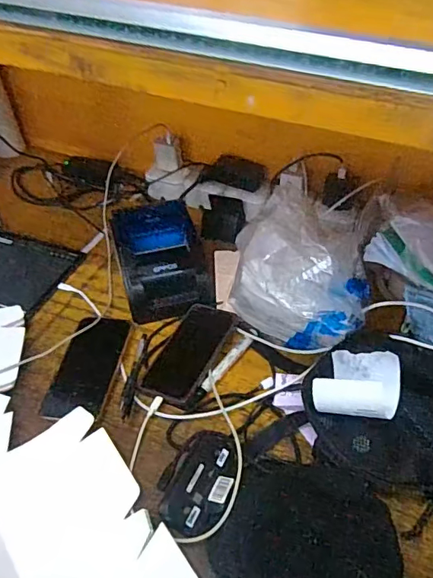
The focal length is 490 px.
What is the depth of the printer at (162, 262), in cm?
74.9
